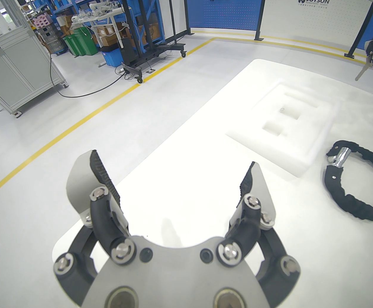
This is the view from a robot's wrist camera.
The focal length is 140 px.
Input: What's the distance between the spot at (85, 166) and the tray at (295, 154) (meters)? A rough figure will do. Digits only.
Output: 0.4
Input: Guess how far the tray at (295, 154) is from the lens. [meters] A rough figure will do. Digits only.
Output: 0.3
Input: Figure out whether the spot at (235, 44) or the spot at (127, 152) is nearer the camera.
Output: spot at (127, 152)
